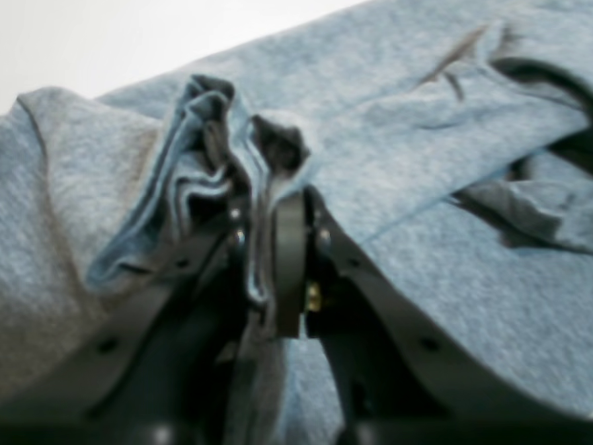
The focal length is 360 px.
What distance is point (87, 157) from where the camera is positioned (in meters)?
0.130

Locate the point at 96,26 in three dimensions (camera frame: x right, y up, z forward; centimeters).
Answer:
(-8.8, 8.6, 15.3)

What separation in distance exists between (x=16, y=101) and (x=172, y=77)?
6.5 cm

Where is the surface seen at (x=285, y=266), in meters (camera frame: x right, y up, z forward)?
(-0.003, -0.012, 0.097)

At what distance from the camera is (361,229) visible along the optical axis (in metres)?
0.140

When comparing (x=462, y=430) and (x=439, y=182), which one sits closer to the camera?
(x=462, y=430)

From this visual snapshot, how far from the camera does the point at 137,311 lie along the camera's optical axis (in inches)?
2.66

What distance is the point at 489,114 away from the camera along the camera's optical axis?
15.8 centimetres

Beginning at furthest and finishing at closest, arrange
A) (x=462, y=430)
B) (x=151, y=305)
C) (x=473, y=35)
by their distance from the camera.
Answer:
1. (x=473, y=35)
2. (x=151, y=305)
3. (x=462, y=430)

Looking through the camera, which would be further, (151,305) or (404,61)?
(404,61)

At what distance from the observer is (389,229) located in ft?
0.485

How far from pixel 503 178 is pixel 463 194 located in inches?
0.76

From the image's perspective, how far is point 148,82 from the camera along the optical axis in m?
0.153

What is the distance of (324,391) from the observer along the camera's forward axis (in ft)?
0.442

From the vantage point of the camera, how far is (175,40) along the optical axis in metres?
0.157

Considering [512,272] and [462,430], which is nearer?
[462,430]

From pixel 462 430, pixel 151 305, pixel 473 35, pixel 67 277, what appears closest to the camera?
pixel 462 430

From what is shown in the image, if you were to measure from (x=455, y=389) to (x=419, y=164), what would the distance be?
0.360ft

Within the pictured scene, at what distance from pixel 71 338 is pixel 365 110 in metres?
0.144

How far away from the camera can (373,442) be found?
0.039m

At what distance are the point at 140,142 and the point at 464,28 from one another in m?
0.162

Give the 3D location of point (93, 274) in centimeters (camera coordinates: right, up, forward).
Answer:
(-7.2, -1.8, 12.2)

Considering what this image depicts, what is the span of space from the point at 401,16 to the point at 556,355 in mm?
171
